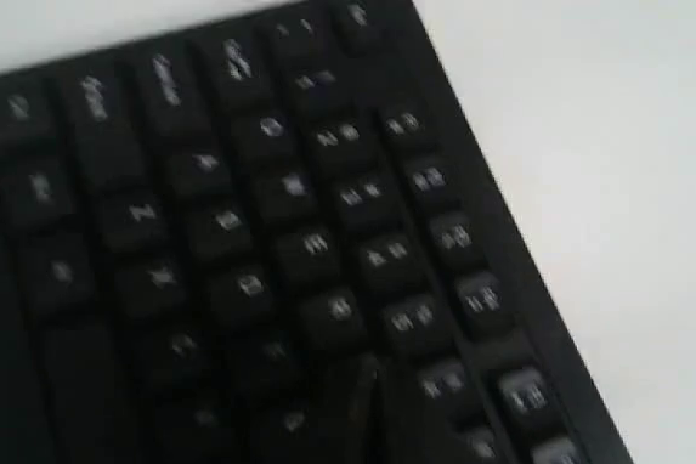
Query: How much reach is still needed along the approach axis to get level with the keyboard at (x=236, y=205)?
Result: 4.9 cm
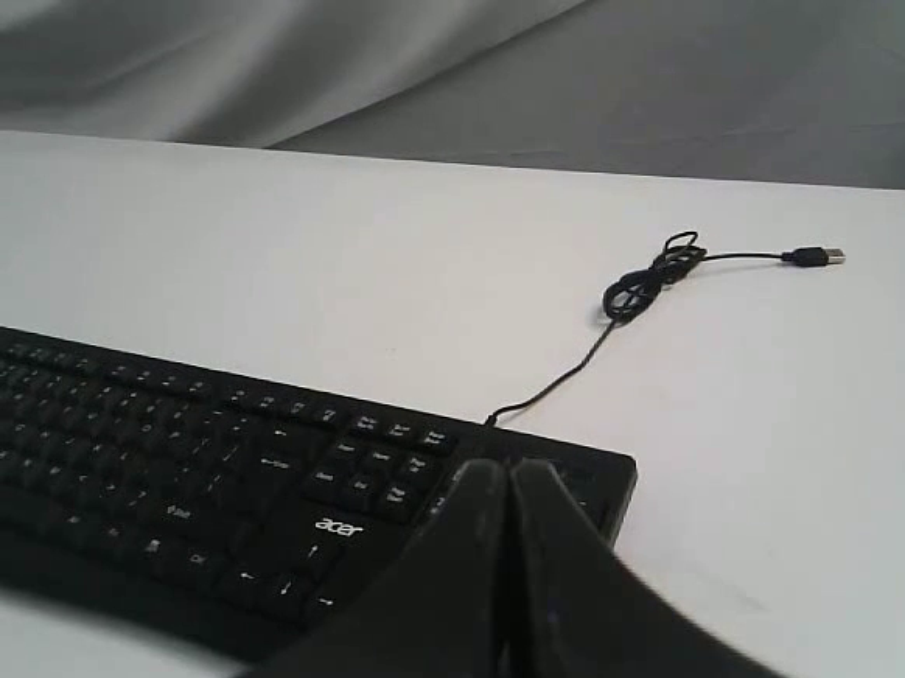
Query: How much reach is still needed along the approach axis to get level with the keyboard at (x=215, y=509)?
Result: 20.1 cm
